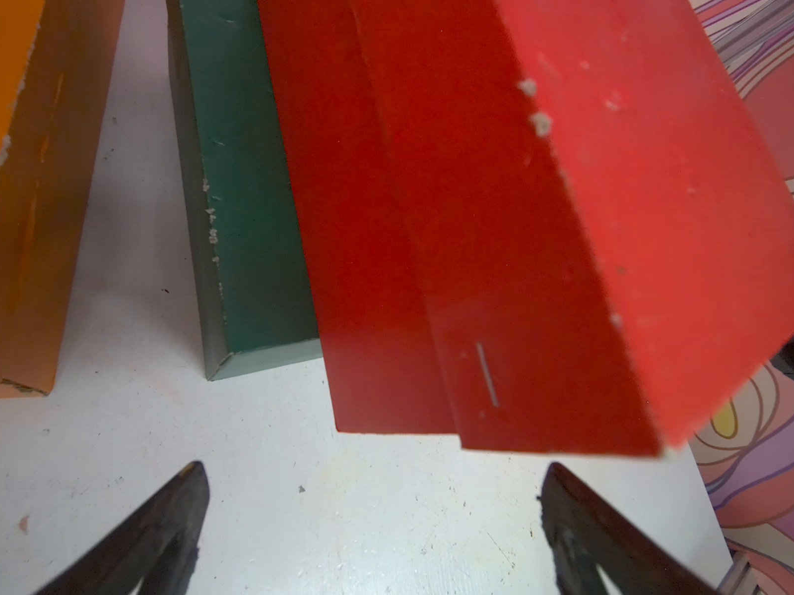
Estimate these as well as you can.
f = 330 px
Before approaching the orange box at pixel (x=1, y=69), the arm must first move 5.2 inches to the left and 4.0 inches up.
